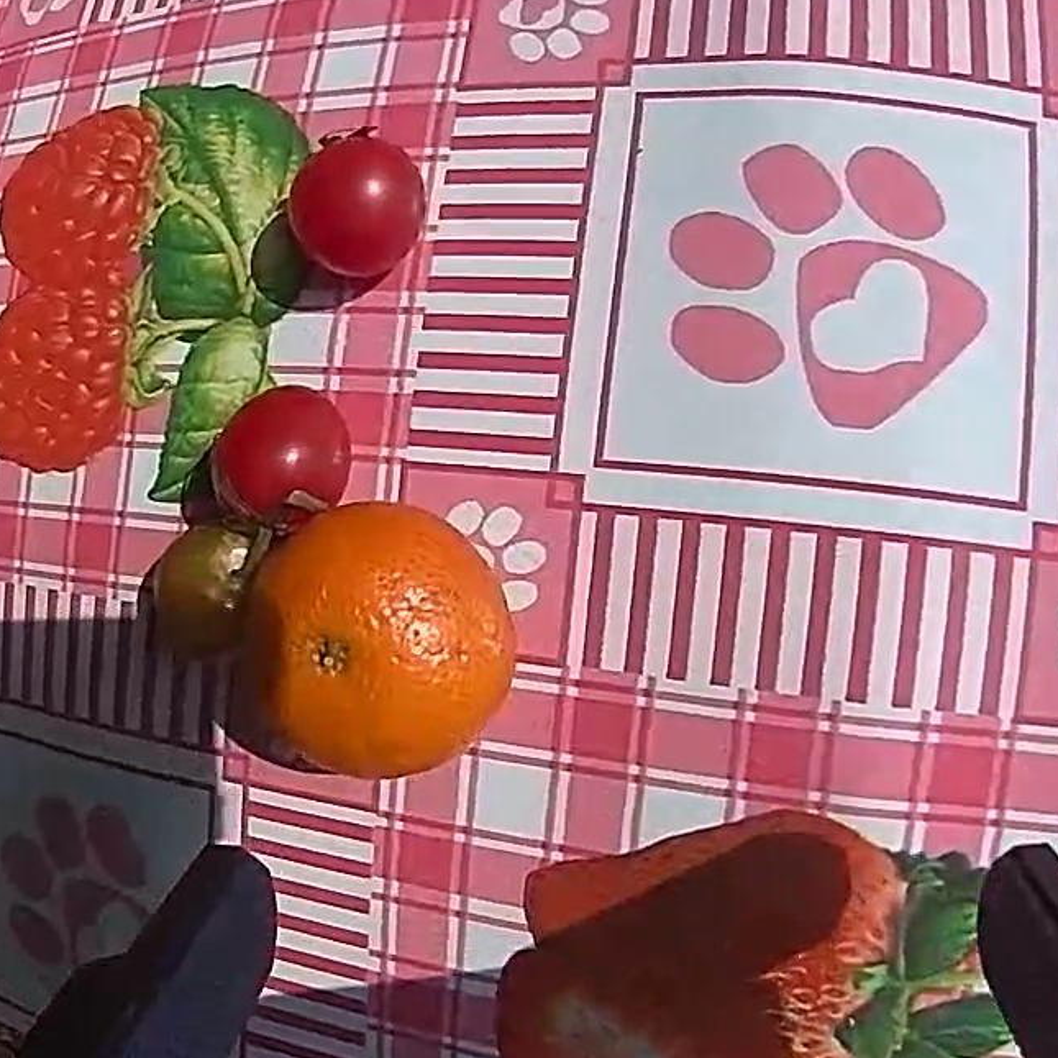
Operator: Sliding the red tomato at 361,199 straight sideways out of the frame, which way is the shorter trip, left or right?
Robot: left
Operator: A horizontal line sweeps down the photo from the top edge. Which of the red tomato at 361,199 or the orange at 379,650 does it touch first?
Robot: the red tomato
